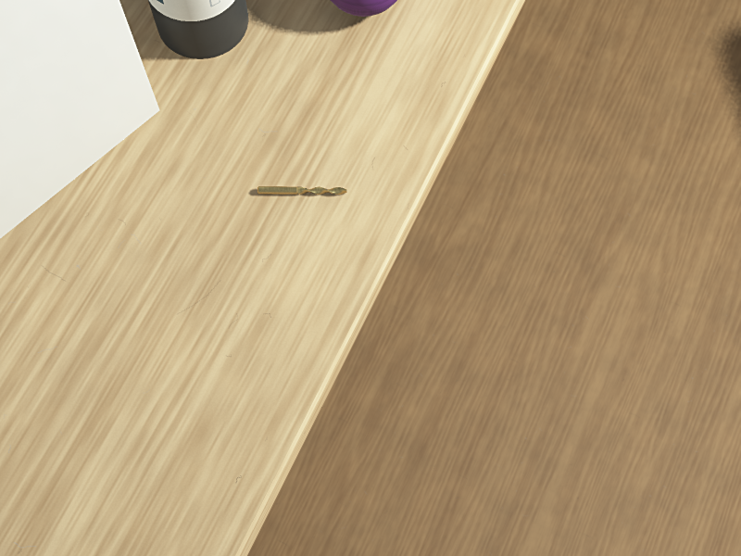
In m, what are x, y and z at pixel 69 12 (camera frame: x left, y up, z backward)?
(0.150, 0.132, -0.467)

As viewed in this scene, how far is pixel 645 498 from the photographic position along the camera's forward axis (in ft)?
4.406

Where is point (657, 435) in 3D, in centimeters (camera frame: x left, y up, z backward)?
(-42.1, -23.1, -137.6)

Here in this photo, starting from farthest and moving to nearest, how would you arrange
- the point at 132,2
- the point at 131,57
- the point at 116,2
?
the point at 132,2, the point at 131,57, the point at 116,2

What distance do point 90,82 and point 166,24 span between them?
8.3 centimetres

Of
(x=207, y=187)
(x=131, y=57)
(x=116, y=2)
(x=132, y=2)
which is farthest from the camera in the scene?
(x=132, y=2)

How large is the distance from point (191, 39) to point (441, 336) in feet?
2.950

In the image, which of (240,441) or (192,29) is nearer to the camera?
(240,441)

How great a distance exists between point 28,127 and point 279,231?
152 mm

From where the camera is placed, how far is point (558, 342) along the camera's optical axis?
142.4cm

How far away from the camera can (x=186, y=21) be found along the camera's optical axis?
1.865 feet

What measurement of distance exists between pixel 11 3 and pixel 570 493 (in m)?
1.106

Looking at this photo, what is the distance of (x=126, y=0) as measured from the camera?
2.036 ft

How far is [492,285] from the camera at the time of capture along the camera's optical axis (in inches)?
57.29

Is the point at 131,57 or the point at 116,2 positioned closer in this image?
the point at 116,2

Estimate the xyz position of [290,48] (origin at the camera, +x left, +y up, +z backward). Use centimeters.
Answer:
(5.2, 14.9, -60.9)

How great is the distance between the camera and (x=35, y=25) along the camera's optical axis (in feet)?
1.495

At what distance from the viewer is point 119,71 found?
53.2 centimetres

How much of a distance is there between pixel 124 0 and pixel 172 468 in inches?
12.30

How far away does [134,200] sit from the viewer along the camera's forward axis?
0.569 m

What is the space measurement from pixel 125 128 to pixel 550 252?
1.001 metres

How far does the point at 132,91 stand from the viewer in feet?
1.821

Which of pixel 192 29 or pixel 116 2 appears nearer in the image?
pixel 116 2
